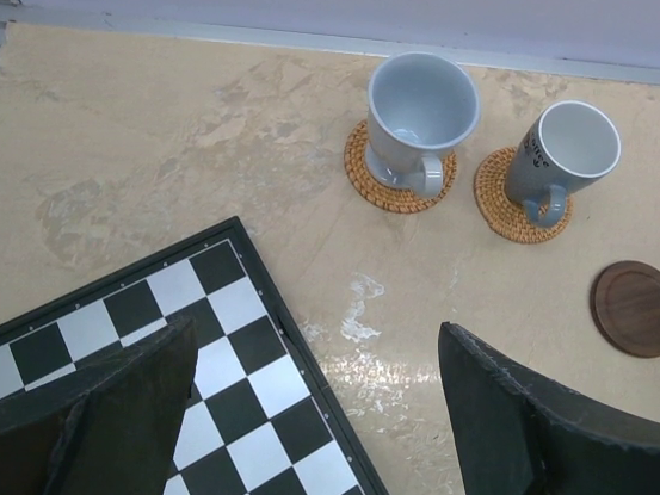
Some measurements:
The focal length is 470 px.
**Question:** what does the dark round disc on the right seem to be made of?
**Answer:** dark brown wood, by the look of it

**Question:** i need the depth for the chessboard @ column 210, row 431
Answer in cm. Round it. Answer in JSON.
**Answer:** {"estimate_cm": 34}

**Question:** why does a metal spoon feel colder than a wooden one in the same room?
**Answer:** Metal conducts heat away from your hand faster than wood does.

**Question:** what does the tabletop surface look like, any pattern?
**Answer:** It's beige with irregular, mottled greyish-brown patches.

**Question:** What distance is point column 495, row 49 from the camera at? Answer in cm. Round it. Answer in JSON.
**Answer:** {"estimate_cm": 51}

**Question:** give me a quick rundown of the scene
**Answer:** A beige surface is seen from above, with two mugs on round mats near the top and a dark round disc at the right edge. A black and white checkered board fills the lower left. Two dark gripper fingers reach in from the bottom.

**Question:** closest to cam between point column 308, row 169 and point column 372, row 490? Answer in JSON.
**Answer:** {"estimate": "point column 372, row 490"}

